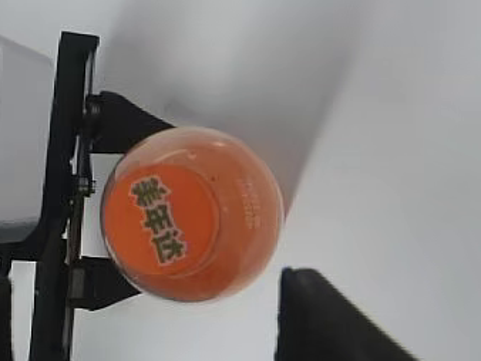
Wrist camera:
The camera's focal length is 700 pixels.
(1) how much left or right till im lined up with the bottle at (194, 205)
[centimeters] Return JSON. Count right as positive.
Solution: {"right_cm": 1.3}
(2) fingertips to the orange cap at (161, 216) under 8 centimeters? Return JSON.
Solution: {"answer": true}
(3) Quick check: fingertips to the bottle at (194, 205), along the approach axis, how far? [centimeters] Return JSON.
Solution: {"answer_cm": 5.6}
